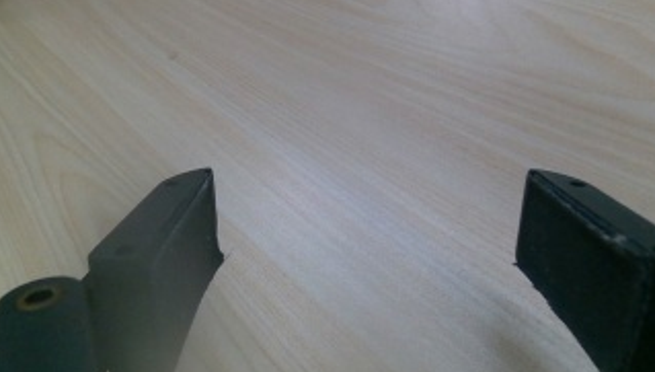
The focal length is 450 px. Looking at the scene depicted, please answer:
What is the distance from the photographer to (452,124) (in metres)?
0.170

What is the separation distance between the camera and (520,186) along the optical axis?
15.1 cm

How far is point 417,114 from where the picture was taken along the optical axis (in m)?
0.177

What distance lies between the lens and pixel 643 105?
6.06 inches

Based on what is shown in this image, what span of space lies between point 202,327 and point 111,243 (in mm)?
91

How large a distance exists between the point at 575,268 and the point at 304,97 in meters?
0.140

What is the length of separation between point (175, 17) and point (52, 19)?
0.106 m

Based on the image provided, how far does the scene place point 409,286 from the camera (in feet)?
0.469

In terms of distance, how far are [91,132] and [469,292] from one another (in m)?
0.192

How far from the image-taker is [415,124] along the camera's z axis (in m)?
0.175

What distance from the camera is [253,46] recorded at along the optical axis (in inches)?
8.89

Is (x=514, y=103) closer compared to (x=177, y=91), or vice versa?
(x=514, y=103)

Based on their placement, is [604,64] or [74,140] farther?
[74,140]

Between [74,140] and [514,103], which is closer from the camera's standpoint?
[514,103]

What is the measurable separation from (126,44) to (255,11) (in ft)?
0.266

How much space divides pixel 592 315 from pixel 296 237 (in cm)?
10.2

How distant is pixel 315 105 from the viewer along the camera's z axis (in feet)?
0.635

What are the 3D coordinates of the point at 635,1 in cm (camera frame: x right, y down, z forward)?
(12.6, -7.6, 17.9)

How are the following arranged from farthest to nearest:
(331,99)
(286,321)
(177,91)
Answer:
(177,91) > (331,99) > (286,321)

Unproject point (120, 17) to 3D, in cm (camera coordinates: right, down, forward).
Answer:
(-13.0, -10.6, 27.5)

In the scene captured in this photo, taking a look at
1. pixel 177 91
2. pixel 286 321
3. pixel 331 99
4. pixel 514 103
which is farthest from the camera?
pixel 177 91

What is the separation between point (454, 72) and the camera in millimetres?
183

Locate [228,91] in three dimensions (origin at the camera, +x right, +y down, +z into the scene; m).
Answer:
(-0.047, -0.045, 0.213)
